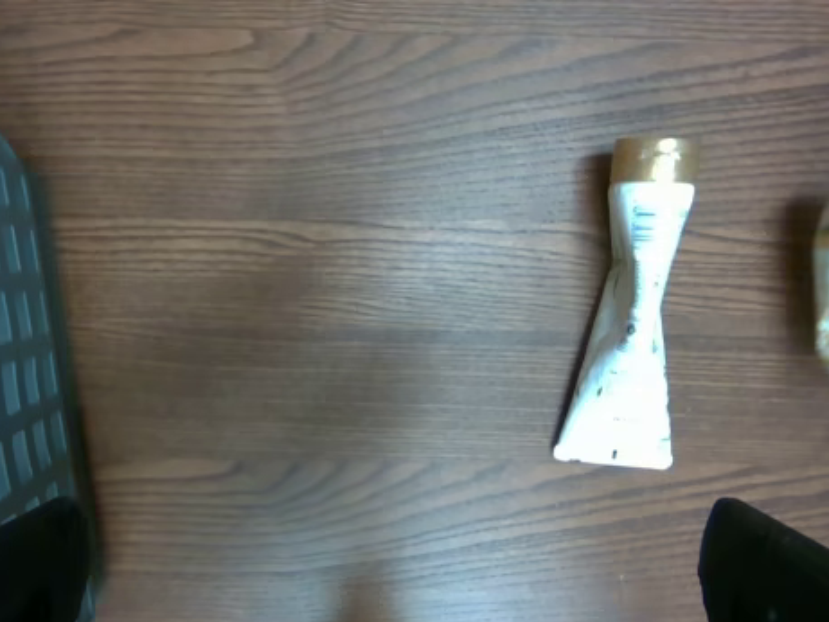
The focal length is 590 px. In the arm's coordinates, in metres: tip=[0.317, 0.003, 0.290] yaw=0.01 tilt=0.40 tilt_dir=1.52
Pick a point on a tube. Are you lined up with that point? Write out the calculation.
Tube: pixel (617, 425)
Spot straight below the gripper: (372, 348)
Offset right in the picture ≈ 0.159 m
Offset up in the picture ≈ -0.045 m
Picture right, in the arm's axes = (cos(yaw), sin(yaw)) = (cos(0.01), sin(0.01)) = (1.000, 0.010)
Picture up, in the arm's axes = (-sin(yaw), cos(yaw)) = (-0.010, 1.000)
Move = offset right * picture right + offset up * picture up = 0.159 * (1.000, 0.010) + (-0.045) * (-0.010, 1.000) = (0.159, -0.043) m
Goal = tip + move = (0.317, 0.003) + (0.159, -0.043) = (0.476, -0.040) m
Distance to move = sqrt(0.159^2 + (-0.043)^2) = 0.165 m
Lined up (within 0.02 m)? 0.165 >= 0.02, so no
